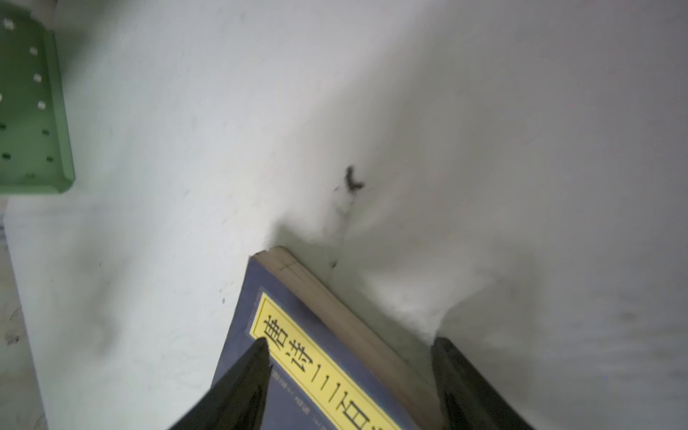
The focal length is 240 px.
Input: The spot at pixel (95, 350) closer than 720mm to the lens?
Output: Yep
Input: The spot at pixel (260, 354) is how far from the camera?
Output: Approximately 88mm
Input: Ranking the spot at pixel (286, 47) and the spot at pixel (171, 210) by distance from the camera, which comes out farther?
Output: The spot at pixel (171, 210)
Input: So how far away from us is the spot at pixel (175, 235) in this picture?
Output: Approximately 183mm
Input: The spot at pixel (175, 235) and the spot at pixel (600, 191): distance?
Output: Approximately 235mm
